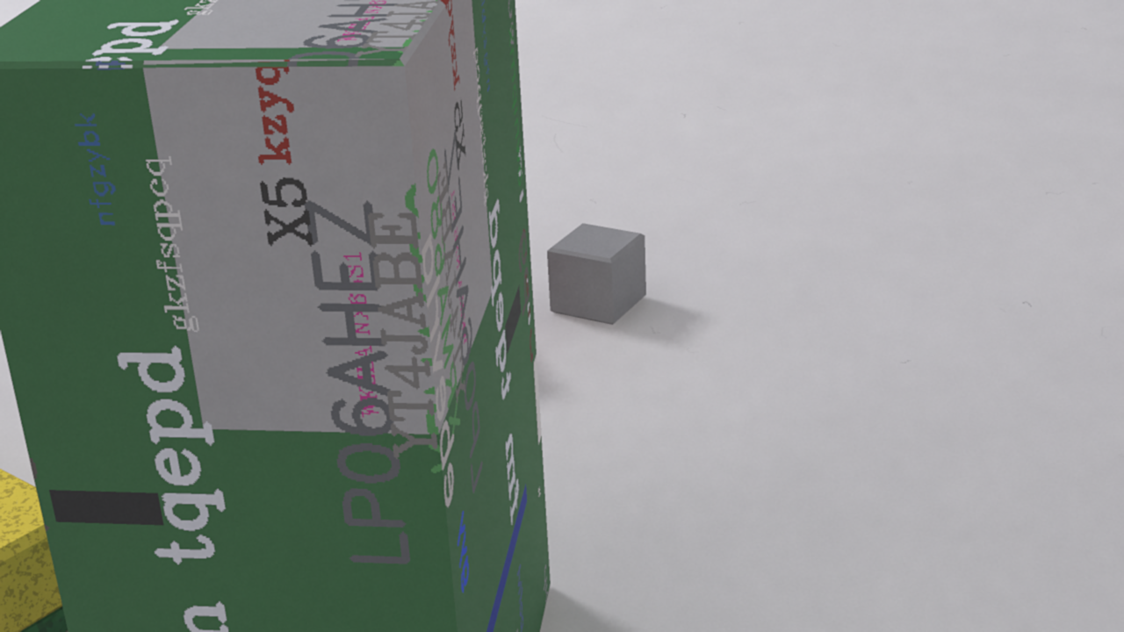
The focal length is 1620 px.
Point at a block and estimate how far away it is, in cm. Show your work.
Location: (597, 273)
Edges: (548, 265), (646, 282)
Span in pixels = sqrt((646 - 548)^2 + (282 - 265)^2) = 99 px
True span: about 3.2 cm
Distance from the camera = focal length * true span / span in pixels = 1620 * 3.2 / 99 = 52.4 cm
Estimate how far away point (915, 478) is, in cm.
40.3
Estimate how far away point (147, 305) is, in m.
0.241
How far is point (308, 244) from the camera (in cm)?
23.3
